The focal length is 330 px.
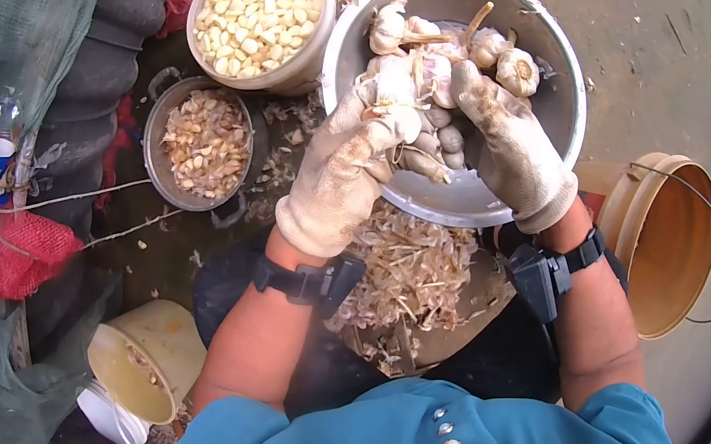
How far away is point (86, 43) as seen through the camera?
0.285m

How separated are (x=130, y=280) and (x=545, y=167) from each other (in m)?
1.097

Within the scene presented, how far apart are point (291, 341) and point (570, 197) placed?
0.264 m

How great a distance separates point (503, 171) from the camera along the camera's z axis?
0.743 ft

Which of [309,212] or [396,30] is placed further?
[396,30]

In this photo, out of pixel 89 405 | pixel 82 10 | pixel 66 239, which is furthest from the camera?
pixel 89 405

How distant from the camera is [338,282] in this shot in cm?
30.8

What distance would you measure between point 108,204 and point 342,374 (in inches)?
35.13

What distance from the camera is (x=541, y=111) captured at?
1.206ft

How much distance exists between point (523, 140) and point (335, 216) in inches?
5.93

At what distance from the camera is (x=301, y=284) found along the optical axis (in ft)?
0.884

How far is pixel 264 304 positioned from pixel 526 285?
0.215 metres

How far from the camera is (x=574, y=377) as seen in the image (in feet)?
0.810

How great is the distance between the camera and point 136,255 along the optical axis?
32.87 inches

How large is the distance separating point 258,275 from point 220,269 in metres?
0.090

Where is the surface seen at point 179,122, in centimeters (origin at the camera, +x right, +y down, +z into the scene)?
(-39.9, -22.4, 64.0)

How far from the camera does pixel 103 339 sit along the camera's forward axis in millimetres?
691

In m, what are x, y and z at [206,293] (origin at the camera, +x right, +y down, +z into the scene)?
(-0.154, 0.077, 0.309)

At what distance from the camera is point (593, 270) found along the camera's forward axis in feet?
0.724

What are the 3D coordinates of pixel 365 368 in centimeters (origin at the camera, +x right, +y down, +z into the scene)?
(1.8, 20.4, 42.2)

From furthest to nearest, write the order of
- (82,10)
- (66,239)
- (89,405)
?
(89,405), (66,239), (82,10)

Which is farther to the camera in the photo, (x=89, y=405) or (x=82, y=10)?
(x=89, y=405)

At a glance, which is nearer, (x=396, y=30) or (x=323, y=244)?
(x=323, y=244)
